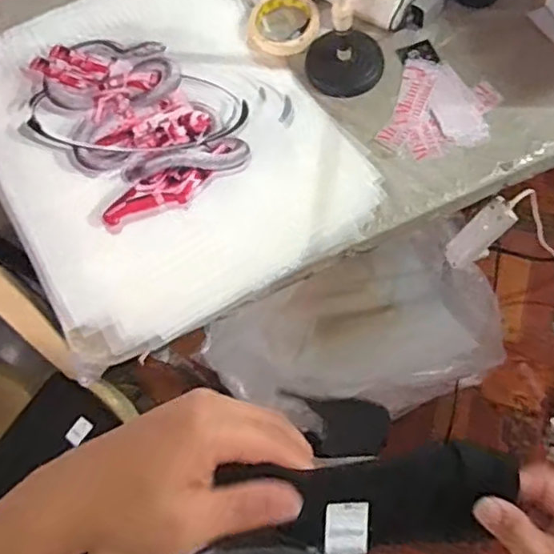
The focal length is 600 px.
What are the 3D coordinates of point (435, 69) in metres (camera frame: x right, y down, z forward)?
(0.221, -0.291, 0.777)

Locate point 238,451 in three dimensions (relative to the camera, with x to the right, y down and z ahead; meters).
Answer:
(-0.019, 0.091, 0.348)

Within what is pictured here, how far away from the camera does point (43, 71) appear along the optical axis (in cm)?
84.0

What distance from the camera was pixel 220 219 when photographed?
72.2 centimetres

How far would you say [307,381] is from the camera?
118.4cm

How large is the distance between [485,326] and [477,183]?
0.454 meters

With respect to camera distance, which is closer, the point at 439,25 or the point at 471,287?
the point at 439,25

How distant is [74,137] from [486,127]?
54.2cm

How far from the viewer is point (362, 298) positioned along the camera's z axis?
1.211 meters

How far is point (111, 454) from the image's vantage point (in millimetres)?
351

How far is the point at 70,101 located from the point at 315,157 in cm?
34.9

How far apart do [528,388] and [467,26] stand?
2.913 ft

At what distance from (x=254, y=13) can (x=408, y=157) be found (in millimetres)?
316

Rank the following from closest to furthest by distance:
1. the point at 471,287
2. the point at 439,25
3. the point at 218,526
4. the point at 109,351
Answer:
the point at 218,526, the point at 109,351, the point at 439,25, the point at 471,287

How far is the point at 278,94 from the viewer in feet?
2.582

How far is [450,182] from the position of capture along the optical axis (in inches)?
28.52

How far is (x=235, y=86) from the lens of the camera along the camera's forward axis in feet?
2.620

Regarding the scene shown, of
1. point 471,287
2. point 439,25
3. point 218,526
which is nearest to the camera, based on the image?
point 218,526

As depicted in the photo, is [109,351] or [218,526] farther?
[109,351]

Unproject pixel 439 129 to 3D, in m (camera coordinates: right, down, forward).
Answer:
(0.213, -0.195, 0.741)

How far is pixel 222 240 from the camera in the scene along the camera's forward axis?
0.709 meters

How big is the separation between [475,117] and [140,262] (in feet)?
1.502
